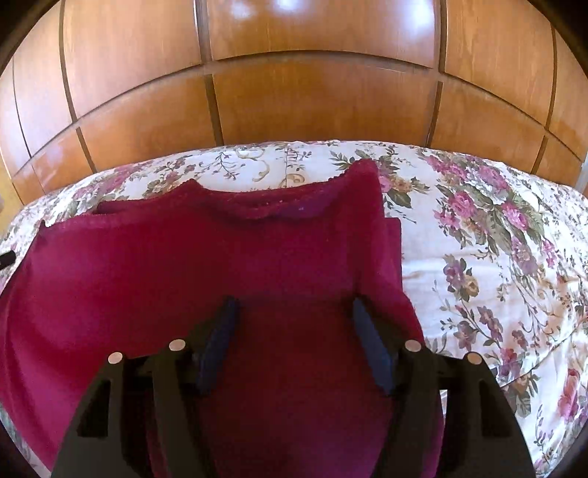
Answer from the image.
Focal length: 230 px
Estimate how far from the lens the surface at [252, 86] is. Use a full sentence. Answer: The depth of the surface at [252, 86] is 0.304 m.
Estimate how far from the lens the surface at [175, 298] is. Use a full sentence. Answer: The depth of the surface at [175, 298] is 0.117 m.
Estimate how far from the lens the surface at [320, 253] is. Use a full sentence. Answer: The depth of the surface at [320, 253] is 0.126 m.
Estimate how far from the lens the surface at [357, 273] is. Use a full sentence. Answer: The depth of the surface at [357, 273] is 0.116 m.
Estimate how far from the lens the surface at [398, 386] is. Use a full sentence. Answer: The depth of the surface at [398, 386] is 0.056 m.
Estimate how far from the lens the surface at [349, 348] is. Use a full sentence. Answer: The depth of the surface at [349, 348] is 0.094 m.
